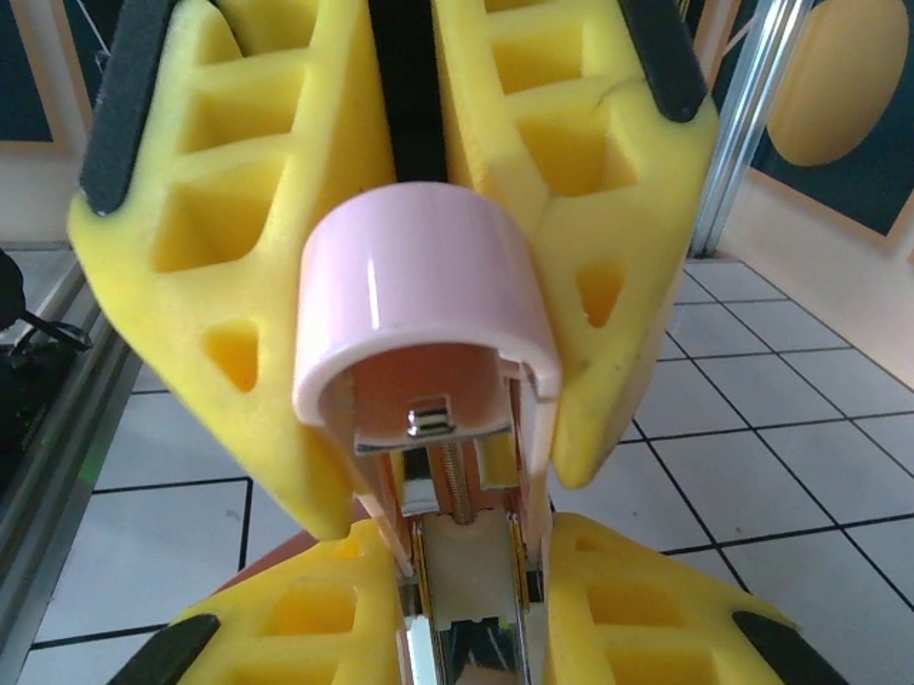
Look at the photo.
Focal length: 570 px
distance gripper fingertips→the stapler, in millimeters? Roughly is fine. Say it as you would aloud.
Sixty-five millimetres
